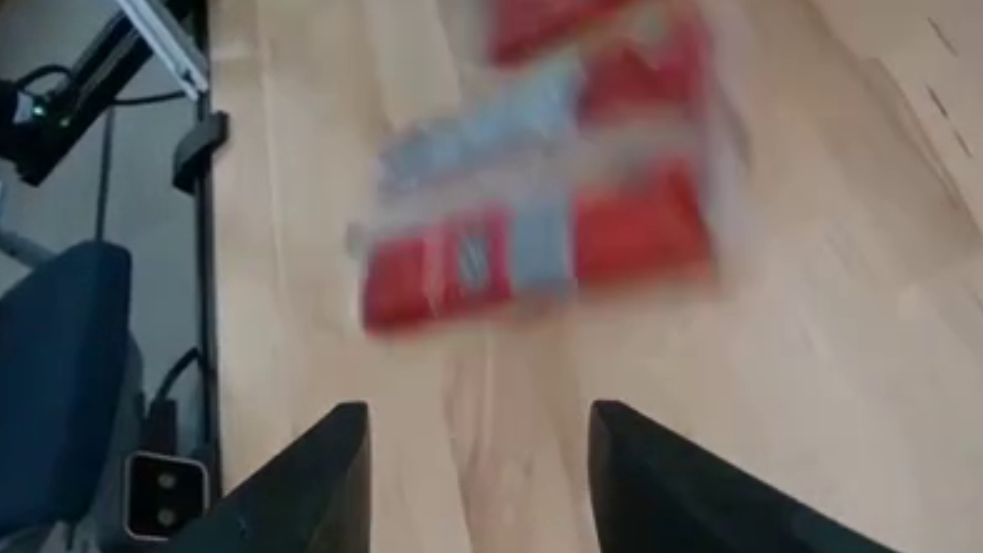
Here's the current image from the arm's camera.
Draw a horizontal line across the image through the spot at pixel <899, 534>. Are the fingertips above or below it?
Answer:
above
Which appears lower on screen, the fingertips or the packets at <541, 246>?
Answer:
the fingertips
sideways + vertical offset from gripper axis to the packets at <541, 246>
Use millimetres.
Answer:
39 to the right and 37 down
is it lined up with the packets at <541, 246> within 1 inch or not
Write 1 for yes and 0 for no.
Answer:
0
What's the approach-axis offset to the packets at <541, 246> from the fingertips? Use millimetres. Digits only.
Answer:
201
